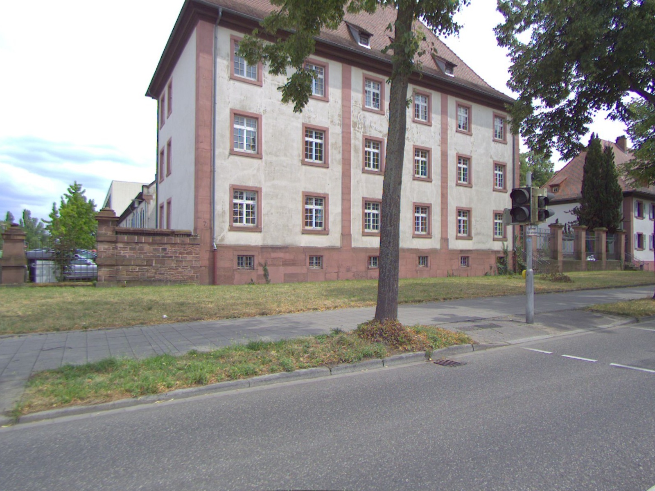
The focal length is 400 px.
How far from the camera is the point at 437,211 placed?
25414mm

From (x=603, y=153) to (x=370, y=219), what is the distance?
2840 centimetres

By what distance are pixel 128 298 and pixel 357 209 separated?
550 inches

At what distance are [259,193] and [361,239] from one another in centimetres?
636

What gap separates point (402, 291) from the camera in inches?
527

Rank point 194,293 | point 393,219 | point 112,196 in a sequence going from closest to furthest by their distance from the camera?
point 393,219 < point 194,293 < point 112,196

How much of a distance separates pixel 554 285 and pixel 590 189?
1069 inches

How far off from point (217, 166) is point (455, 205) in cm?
1562

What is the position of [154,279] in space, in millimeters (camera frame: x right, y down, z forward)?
(-6965, 1314, 15970)

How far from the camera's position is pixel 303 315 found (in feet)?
29.2

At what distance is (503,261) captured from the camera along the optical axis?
28827 mm

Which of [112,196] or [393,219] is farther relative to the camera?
[112,196]

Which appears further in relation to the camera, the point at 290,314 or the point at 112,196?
the point at 112,196

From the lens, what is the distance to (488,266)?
2794cm

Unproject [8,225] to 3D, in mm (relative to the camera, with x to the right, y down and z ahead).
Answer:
(-11085, -681, 13576)

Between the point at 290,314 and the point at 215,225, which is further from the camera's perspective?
the point at 215,225

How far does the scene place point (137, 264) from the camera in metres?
15.7

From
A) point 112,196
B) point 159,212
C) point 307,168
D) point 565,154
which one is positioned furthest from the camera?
point 112,196

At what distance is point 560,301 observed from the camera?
483 inches

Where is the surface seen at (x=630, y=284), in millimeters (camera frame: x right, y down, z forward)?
(13540, 1683, 18609)

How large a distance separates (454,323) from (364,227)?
1437cm

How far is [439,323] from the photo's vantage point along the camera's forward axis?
26.9ft

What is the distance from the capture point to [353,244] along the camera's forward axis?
21.7 metres
